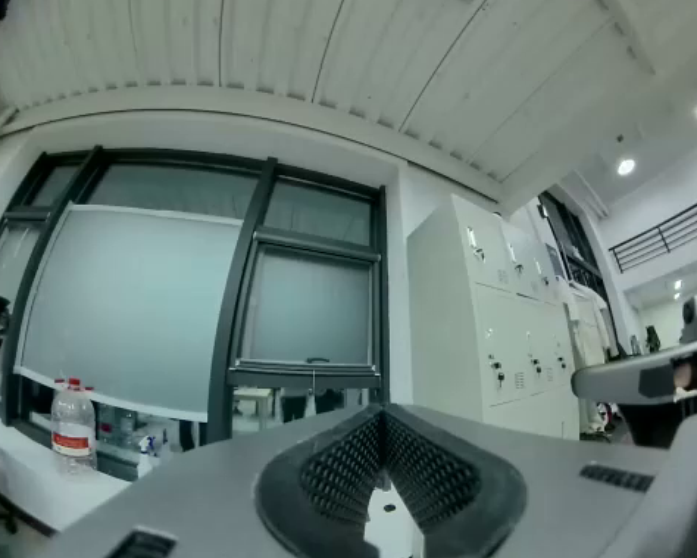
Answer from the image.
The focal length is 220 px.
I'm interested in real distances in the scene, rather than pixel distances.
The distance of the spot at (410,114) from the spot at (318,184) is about 3 ft.
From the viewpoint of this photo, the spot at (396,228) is 5 ft away.
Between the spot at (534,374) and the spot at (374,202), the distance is 6 ft.
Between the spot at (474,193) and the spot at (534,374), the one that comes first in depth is the spot at (534,374).
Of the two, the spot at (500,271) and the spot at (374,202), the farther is the spot at (374,202).
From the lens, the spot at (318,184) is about 6 ft away.
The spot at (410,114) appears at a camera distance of 5 ft.
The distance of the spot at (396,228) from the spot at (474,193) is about 4 ft.
